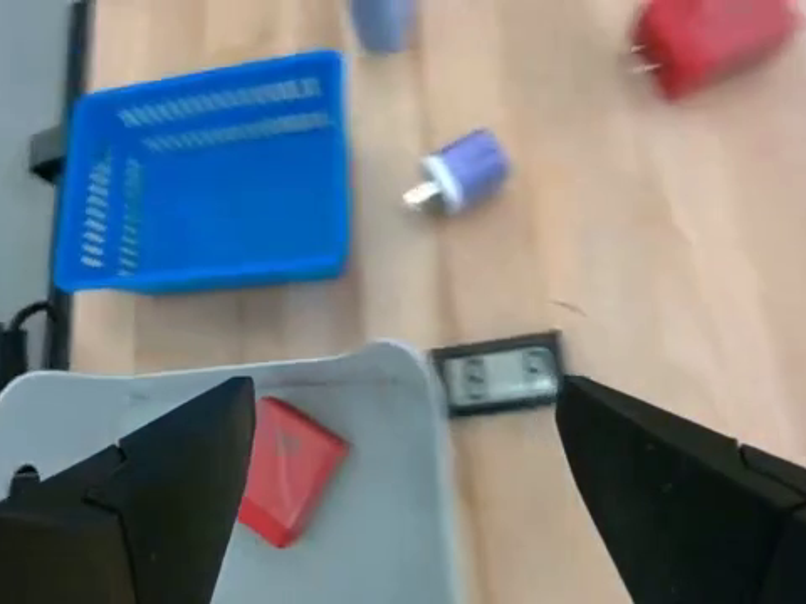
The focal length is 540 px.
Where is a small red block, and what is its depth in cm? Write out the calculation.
Position in the image: (299, 452)
Edges: (248, 525), (307, 417)
Apparent size = √((307 - 248)² + (525 - 417)²) = 123 px
Actual size ≈ 5.5 cm
Depth = focal length · actual size / apparent size = 540 · 5.5 / 123 = 24.1 cm
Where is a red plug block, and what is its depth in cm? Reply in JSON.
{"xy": [702, 39], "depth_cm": 25.4}
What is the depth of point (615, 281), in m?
0.265
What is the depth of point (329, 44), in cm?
33.4
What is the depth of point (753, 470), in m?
0.065
